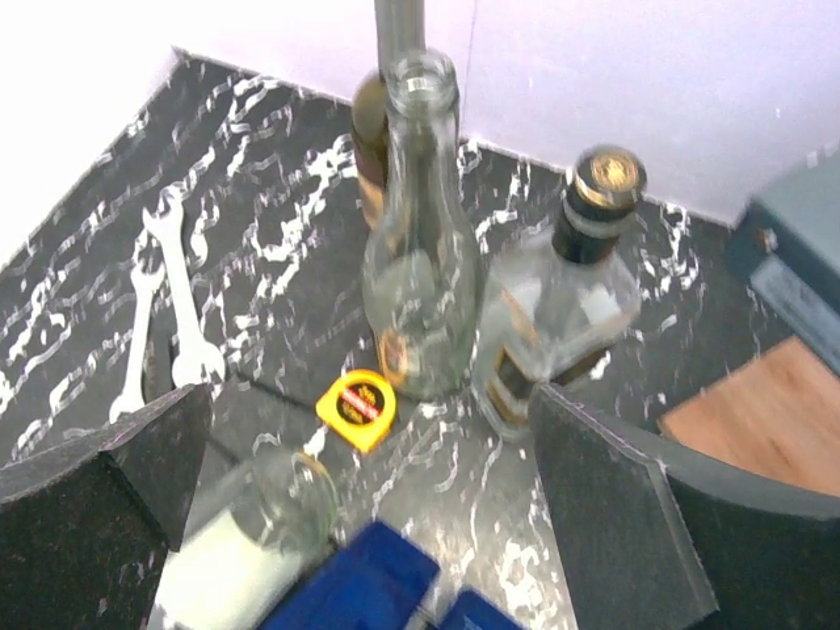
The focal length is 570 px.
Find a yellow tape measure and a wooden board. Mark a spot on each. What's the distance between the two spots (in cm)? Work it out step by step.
Yellow tape measure: at (357, 403), depth ≈ 46.4 cm
Wooden board: at (778, 420), depth ≈ 43.9 cm
Offset across the image ≈ 32.9 cm
Depth offset = 46.4 − 43.9 = 2.5 cm
Straight-line distance = √(offset across the image² + depth offset²) = √(32.9² + 2.5²) = 33.0 cm
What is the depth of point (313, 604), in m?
0.32
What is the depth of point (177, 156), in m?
0.63
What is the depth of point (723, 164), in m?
0.49
